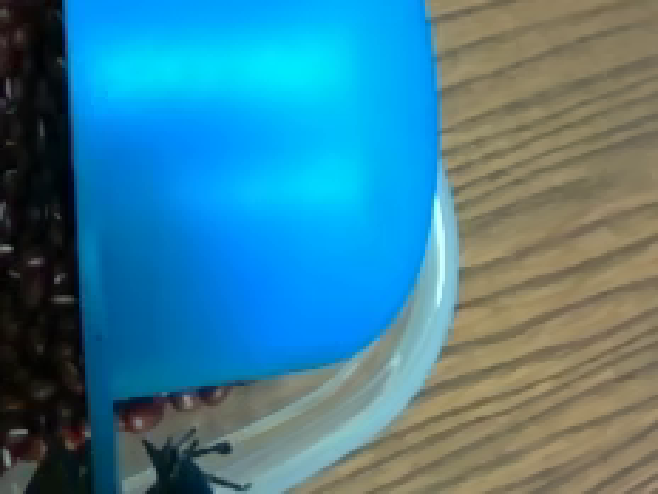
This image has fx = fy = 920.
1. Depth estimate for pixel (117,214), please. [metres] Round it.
0.08
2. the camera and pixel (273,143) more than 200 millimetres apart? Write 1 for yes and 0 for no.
0
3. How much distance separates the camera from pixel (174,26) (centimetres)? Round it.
8
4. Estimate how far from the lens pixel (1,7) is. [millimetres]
169
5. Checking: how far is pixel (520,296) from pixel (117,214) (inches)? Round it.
8
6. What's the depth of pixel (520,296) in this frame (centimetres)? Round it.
28
